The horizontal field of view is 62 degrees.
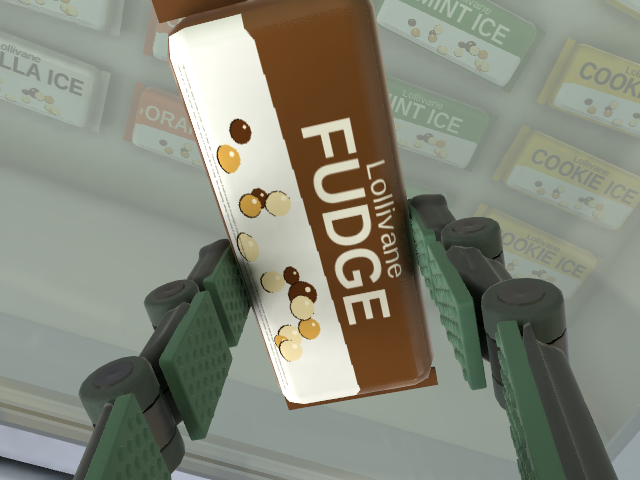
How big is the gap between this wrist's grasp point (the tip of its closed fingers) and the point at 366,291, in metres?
0.015

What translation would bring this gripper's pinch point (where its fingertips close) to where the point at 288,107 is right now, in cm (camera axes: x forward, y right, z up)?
(-2.1, -1.1, 4.8)

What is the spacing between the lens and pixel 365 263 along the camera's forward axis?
171 mm

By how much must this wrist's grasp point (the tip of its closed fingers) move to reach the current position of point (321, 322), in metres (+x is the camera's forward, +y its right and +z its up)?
(0.011, -0.001, -0.017)

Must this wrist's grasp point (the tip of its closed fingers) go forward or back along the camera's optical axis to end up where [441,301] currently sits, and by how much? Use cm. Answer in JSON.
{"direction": "back", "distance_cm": 2.9}

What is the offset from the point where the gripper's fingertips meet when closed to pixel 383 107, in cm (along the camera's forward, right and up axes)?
(-1.8, 1.6, 4.9)

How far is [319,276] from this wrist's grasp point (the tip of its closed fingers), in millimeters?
4

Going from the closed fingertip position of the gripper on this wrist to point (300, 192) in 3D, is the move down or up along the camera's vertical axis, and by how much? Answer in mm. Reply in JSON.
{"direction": "up", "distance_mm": 25}

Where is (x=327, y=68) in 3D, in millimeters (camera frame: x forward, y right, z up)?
(145, 2, 47)

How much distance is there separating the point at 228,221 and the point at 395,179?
0.053m

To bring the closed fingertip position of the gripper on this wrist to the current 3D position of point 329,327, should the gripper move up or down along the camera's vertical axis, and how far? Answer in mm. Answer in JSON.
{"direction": "down", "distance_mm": 19}

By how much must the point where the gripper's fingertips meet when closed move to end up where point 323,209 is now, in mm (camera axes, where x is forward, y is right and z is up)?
(-7, -1, 20)

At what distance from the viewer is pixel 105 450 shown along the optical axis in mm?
96

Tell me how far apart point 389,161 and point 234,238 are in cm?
5.4

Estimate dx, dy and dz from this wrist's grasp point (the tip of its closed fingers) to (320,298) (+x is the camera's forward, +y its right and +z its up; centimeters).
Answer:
(0.6, -0.2, -0.8)

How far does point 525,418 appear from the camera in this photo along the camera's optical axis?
7.9cm

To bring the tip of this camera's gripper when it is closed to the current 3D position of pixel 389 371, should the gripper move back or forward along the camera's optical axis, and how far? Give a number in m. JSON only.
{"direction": "forward", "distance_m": 0.019}

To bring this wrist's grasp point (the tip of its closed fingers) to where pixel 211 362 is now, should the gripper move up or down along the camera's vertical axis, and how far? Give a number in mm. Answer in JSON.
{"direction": "down", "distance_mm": 22}

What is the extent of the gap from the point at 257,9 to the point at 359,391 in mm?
133

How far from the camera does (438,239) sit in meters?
0.152
